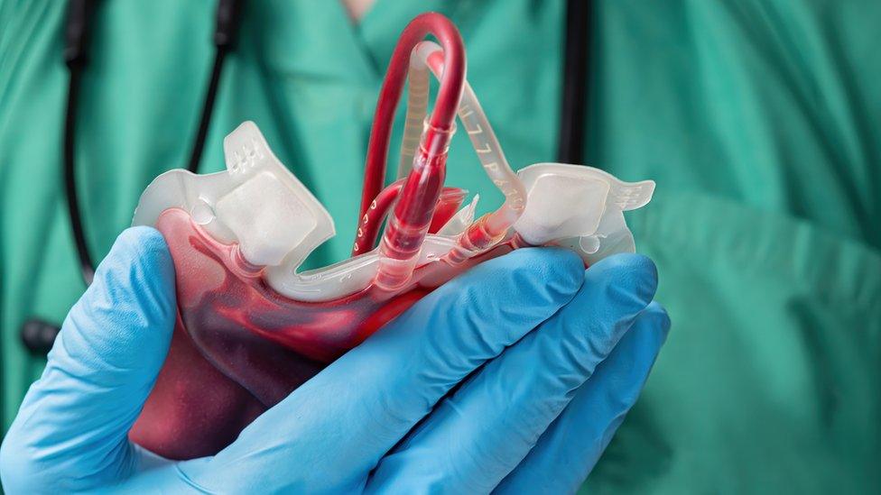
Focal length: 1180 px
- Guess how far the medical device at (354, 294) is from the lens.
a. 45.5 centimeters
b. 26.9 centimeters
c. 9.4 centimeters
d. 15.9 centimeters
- b. 26.9 centimeters
